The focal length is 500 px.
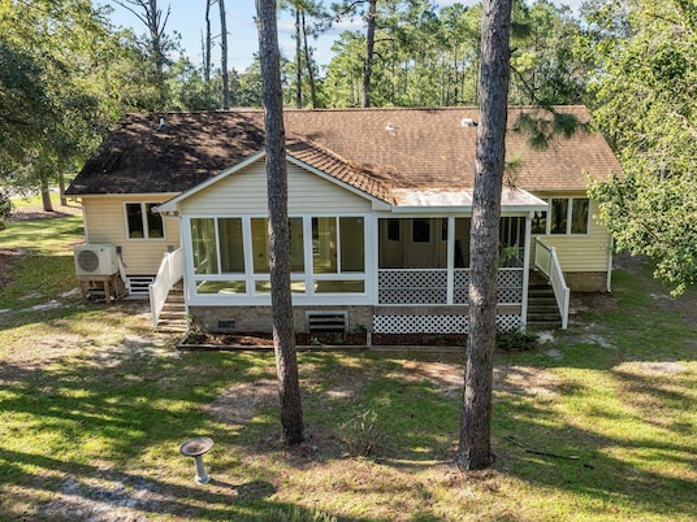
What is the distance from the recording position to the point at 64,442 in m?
8.04

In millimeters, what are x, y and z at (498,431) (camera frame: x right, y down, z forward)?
(2454, 2792, 8052)

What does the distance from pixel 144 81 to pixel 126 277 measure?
37.7 ft

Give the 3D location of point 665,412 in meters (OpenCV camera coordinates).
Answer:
(5.55, 2.65, 8.55)

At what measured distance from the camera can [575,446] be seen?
299 inches

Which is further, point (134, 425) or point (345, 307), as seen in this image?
point (345, 307)

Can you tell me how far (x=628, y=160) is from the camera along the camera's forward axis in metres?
10.8

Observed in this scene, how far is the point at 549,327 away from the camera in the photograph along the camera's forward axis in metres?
12.7

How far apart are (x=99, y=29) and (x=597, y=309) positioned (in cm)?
2058

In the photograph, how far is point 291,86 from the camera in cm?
4572

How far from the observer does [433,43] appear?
26.9 m

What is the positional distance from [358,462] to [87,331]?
9043 mm

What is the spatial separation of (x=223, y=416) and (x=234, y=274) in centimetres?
441

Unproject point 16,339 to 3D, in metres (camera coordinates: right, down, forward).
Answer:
(-8.18, 1.94, 12.61)

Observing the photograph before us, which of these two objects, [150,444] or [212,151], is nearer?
[150,444]

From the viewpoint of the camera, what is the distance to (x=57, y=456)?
7644mm

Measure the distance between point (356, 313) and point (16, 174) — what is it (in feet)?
50.6

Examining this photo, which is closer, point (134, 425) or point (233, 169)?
point (134, 425)

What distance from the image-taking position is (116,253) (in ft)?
51.8

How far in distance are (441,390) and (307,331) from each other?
417cm

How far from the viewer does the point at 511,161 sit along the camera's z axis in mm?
6958

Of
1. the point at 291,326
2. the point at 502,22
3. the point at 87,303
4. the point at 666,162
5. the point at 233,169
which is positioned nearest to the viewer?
the point at 502,22

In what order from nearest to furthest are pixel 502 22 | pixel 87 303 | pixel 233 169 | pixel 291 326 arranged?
pixel 502 22
pixel 291 326
pixel 233 169
pixel 87 303
